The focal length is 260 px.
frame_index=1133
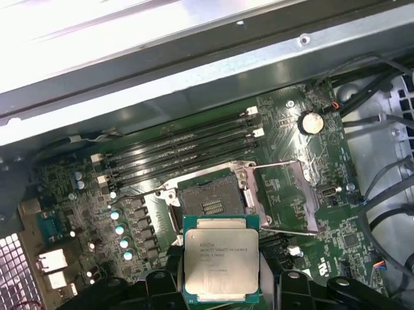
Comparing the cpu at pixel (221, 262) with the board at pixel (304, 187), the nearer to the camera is the cpu.
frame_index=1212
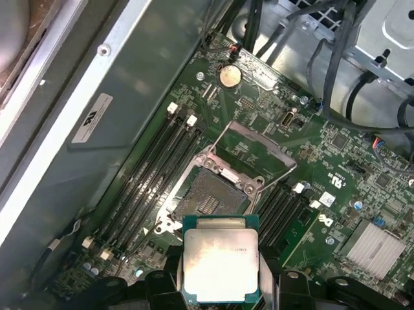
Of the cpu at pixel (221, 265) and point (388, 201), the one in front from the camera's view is the cpu at pixel (221, 265).
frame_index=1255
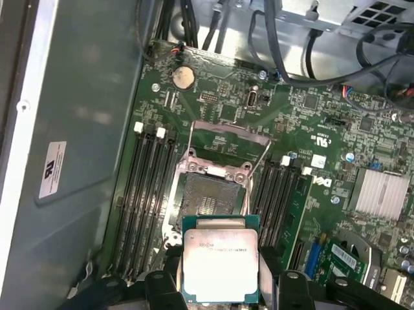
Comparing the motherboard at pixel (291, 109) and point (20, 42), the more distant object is the motherboard at pixel (291, 109).
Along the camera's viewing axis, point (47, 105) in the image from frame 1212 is 9.5 cm out.
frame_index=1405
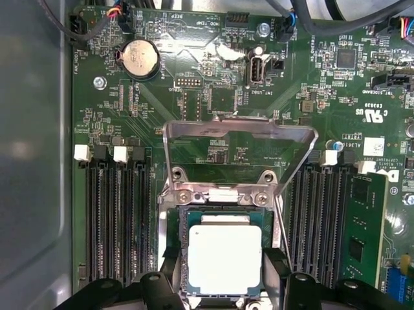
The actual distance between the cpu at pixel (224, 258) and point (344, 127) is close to 10.9 cm.
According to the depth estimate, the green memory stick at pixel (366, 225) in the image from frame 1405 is 14.1 cm from the camera.
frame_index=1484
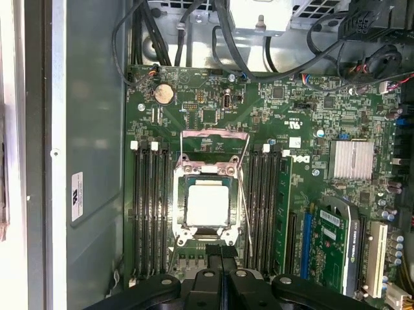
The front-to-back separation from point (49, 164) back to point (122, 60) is 13.3 cm.
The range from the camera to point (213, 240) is 28.4 cm.
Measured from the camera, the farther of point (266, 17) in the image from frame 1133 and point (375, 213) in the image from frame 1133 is point (375, 213) in the image from frame 1133.
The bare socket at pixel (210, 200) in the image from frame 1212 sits 24.8 cm from the camera.
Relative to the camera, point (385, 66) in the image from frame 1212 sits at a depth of 16.3 cm.
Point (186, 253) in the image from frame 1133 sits 14.2 cm from the camera.
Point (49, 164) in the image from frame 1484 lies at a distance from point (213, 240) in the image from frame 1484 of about 20.0 cm.
